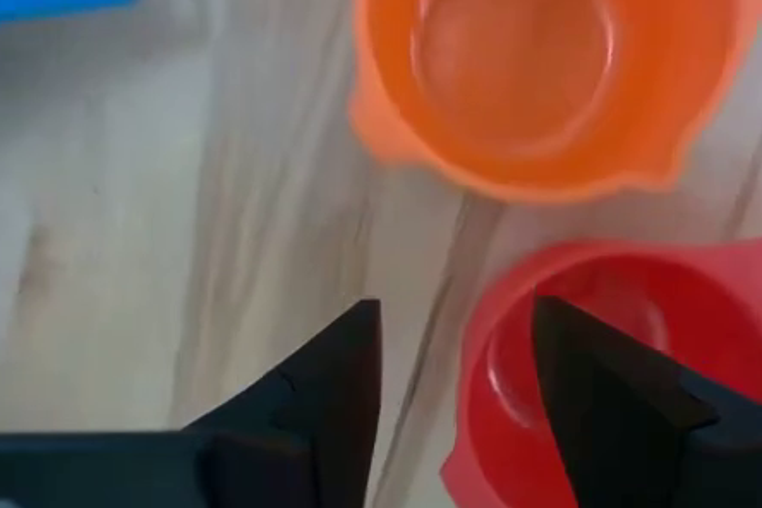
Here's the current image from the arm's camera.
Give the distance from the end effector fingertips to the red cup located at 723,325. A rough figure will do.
Around 4 in.
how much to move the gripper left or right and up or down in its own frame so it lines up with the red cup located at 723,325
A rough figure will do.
Right by 3 in; down by 1 in.
